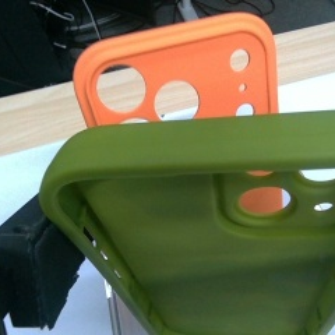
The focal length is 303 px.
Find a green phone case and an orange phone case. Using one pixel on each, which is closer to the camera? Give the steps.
Green phone case: at (231, 231), depth ≈ 7.9 cm
Orange phone case: at (189, 69), depth ≈ 10.6 cm
Compare the depths: 7.9 < 10.6
Closer to the camera: green phone case
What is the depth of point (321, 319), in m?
0.105
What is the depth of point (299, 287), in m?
0.095
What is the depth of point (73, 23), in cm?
137.5
